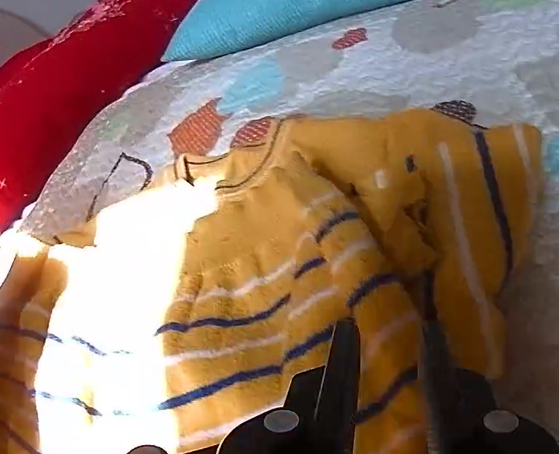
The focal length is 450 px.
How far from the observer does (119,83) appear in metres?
0.795

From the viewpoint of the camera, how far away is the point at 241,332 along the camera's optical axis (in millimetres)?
227

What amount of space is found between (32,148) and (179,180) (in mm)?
405

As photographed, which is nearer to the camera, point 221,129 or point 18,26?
point 221,129

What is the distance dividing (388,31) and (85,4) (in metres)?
2.056

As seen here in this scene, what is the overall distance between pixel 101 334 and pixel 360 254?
0.590 ft

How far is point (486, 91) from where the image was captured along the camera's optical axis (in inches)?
12.01

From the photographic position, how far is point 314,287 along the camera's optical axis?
0.704 ft

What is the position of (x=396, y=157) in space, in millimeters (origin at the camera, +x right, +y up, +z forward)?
(72, 43, 270)

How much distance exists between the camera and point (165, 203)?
0.397 meters

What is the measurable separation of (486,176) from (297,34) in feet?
1.436

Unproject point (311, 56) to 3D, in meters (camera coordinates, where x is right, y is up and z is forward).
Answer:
(0.030, 0.189, 0.478)

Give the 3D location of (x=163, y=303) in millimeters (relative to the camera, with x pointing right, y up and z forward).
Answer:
(-70, -45, 261)

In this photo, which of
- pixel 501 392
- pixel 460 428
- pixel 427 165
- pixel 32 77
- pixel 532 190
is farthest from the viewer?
pixel 32 77

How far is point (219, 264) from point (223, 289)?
20mm

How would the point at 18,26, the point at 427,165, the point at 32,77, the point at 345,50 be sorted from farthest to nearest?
the point at 18,26 > the point at 32,77 > the point at 345,50 > the point at 427,165

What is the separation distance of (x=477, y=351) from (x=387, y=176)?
0.132m

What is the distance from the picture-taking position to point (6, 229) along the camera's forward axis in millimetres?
647

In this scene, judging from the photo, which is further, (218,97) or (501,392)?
(218,97)

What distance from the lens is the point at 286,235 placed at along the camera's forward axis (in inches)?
9.84

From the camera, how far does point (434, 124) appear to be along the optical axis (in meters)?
0.267

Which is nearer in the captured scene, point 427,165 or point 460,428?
point 460,428

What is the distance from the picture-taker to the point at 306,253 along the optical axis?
23.2cm
